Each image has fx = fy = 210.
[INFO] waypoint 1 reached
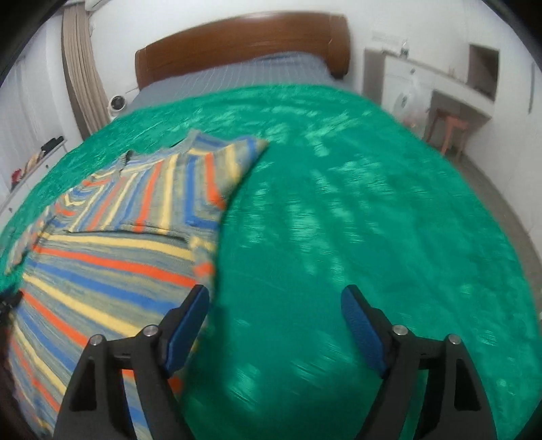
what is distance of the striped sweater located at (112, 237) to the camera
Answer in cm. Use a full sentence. From the viewpoint of this photo, the striped sweater located at (112, 237) is 15.7 centimetres away.
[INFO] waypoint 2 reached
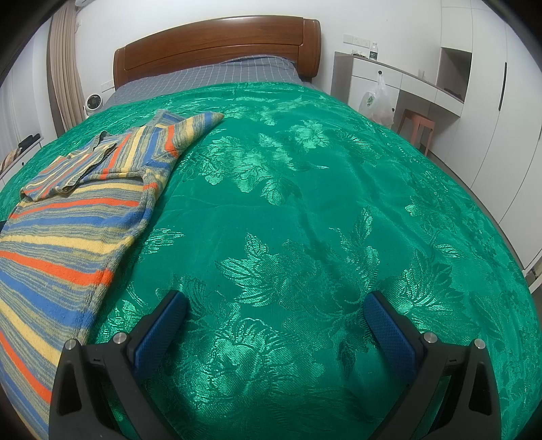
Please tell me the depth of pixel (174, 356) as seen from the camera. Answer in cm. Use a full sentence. In this image, the depth of pixel (174, 356) is roughly 7.9 centimetres.
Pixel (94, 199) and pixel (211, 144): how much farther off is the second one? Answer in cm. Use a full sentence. Along the depth axis, pixel (211, 144) lies beyond pixel (94, 199) by 8.5 centimetres.
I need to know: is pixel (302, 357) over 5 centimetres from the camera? Yes.
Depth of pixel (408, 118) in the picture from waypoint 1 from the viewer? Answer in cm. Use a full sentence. The camera sees pixel (408, 118) in the picture from waypoint 1 at a depth of 102.6 centimetres.
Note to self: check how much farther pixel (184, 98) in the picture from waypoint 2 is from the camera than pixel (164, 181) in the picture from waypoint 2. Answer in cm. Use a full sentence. Subtracting the depth of pixel (164, 181) in the picture from waypoint 2 from that of pixel (184, 98) in the picture from waypoint 2 gives 35.8 centimetres.
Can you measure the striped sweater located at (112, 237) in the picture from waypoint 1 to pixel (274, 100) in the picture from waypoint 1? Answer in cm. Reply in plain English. Straight-line distance, the striped sweater located at (112, 237) in the picture from waypoint 1 to pixel (274, 100) in the picture from waypoint 1: 49.4 centimetres.
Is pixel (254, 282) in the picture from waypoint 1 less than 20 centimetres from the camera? Yes.
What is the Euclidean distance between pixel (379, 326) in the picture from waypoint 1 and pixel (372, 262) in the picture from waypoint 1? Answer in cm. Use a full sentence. Measured point to point, pixel (379, 326) in the picture from waypoint 1 and pixel (372, 262) in the picture from waypoint 1 are 7.5 centimetres apart.
